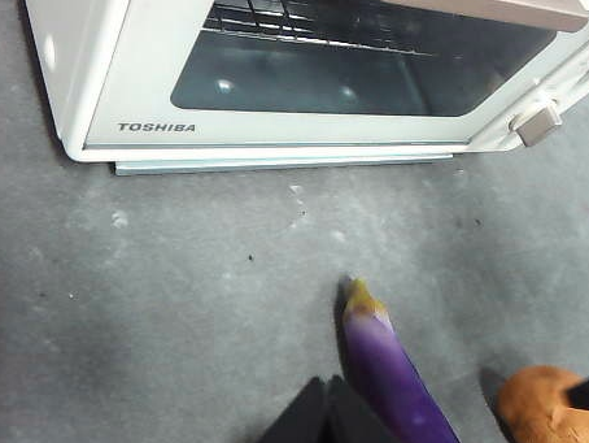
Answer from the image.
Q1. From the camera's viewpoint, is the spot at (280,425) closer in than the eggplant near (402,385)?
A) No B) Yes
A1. B

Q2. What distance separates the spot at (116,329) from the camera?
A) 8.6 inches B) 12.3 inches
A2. B

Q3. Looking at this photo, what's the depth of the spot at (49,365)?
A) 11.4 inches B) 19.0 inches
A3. A

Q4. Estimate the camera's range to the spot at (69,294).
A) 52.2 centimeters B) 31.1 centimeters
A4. B

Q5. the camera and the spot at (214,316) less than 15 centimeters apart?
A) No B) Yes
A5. A

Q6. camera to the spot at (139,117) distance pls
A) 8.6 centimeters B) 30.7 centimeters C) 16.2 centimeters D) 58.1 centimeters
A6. B

